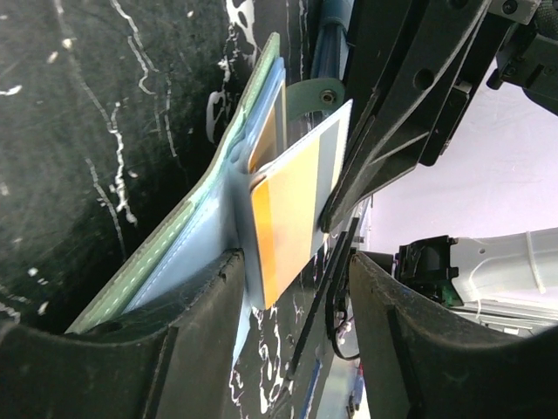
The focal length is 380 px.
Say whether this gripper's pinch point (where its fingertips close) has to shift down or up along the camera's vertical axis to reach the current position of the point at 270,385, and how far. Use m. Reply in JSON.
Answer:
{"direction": "down", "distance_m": 0.098}

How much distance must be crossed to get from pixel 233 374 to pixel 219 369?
94mm

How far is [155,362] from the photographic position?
61 millimetres

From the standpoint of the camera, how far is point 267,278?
0.157 metres

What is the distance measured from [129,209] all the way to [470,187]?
2.291ft

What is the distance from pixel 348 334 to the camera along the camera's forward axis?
1.801ft

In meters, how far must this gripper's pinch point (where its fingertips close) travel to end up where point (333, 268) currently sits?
0.306

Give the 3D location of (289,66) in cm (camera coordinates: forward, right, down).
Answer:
(23.0, 0.7, -8.7)

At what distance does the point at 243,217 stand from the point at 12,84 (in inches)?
2.90

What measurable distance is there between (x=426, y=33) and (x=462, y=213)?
63.4 centimetres

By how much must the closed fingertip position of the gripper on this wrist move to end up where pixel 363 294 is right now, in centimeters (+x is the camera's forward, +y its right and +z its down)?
(-3.6, 1.9, 0.7)

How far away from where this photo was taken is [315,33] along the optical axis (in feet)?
0.903

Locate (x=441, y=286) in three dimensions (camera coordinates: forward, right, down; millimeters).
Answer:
(430, 191, 91)

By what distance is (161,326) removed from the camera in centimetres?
7.5

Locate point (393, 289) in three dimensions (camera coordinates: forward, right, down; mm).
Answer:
(100, 31, 21)

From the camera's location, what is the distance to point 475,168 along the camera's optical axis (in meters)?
0.662

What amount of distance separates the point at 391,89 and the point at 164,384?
0.149 meters

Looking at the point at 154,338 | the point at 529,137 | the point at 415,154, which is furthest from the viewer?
the point at 529,137

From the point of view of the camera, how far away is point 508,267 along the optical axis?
39.5 centimetres

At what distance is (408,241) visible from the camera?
781 mm

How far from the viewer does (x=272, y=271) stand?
0.519 feet

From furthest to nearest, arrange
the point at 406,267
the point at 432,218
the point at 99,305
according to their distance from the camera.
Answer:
the point at 432,218 > the point at 406,267 > the point at 99,305

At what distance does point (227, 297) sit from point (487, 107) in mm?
639

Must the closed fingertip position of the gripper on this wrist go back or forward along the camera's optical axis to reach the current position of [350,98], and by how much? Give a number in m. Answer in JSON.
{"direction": "forward", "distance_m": 0.026}

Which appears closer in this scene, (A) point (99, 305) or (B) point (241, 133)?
(A) point (99, 305)

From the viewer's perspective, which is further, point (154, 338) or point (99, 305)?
point (99, 305)
